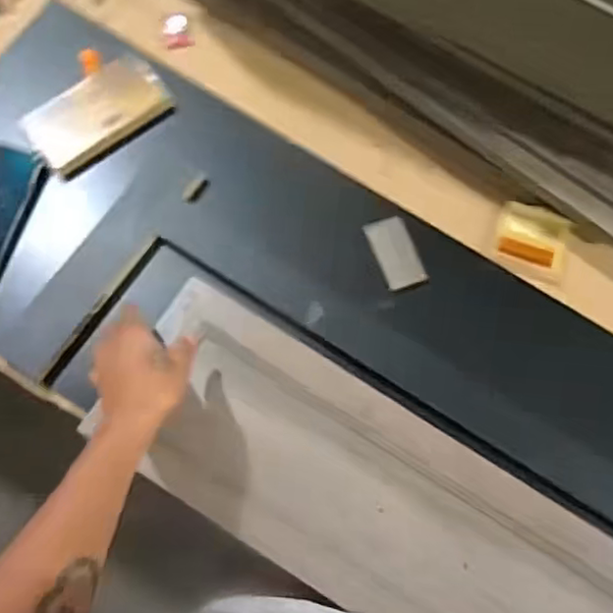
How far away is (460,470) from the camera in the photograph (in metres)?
0.584

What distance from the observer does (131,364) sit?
52.6cm

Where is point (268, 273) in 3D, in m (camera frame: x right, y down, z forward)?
(-0.039, -0.029, 0.685)

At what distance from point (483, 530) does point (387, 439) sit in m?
0.127

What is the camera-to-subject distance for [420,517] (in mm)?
590

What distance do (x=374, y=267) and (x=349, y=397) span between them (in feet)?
0.557

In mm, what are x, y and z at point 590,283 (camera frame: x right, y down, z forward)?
(312, -20, 692)

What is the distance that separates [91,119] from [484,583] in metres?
0.637

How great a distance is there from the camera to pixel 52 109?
73.9 centimetres

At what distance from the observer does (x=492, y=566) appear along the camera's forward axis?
570mm

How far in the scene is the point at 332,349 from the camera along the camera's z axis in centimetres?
62.3

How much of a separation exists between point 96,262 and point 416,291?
345 mm

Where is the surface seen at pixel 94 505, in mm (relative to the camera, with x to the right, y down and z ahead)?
(-153, 147, 449)

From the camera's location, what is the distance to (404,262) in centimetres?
68.7

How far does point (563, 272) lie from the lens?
691mm

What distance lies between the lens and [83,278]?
2.285 feet

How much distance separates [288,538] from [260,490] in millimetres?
53
